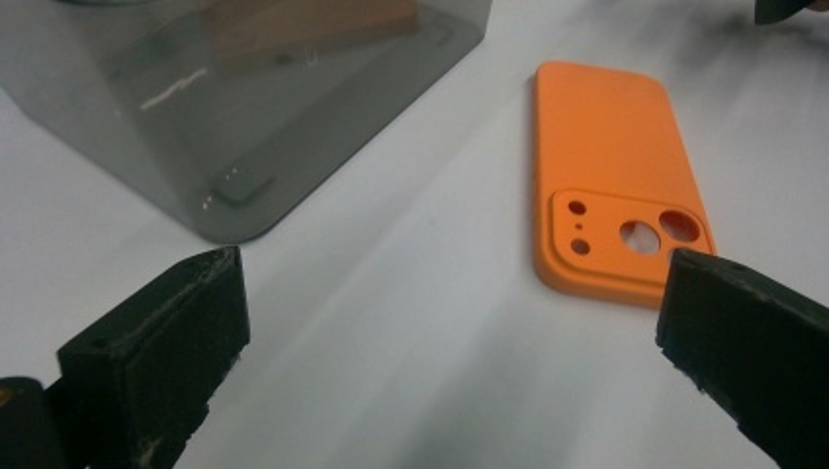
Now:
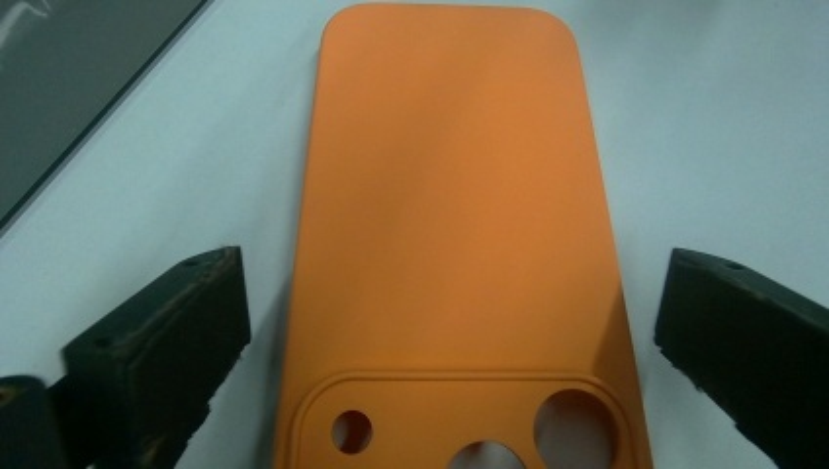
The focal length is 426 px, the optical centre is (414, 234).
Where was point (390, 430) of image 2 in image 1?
[593, 208]
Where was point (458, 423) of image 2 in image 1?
[624, 211]
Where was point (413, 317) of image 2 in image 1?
[597, 176]
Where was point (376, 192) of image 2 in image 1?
[573, 131]
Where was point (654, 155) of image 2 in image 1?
[707, 146]
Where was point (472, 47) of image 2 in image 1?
[612, 84]
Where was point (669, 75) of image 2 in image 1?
[714, 115]
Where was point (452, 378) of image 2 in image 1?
[619, 196]
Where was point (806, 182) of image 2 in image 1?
[792, 169]
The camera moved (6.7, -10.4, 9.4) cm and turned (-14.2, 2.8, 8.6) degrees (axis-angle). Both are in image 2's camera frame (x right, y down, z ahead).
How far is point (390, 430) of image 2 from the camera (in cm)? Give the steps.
In image 1: (593, 208)
Lens distortion: small
With the camera's turn undone = (593, 208) rotated by (14.2, -2.8, -8.6) degrees = (564, 74)
Disparity in y = 74 − 430 = -356 px
Pixels from centre = 74 − 234 = -160 px
Depth = (focal length × move down − pixels from centre × move ahead) / disparity = (426 × (-10.4) − (-160) × 9.4) / (-356) = (-4430.4 − (-1504)) / (-356) = -2926.4 / (-356) = 8.2 cm
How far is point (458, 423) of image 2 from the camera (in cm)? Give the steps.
In image 1: (624, 211)
Lens distortion: small
With the camera's turn undone = (624, 211) rotated by (14.2, -2.8, -8.6) degrees = (595, 72)
Disparity in y = 72 − 423 = -351 px
Pixels from centre = 72 − 234 = -162 px
Depth = (focal length × move down − pixels from centre × move ahead) / disparity = (426 × (-10.4) − (-162) × 9.4) / (-351) = (-4430.4 − (-1522.8)) / (-351) = -2907.6 / (-351) = 8.3 cm
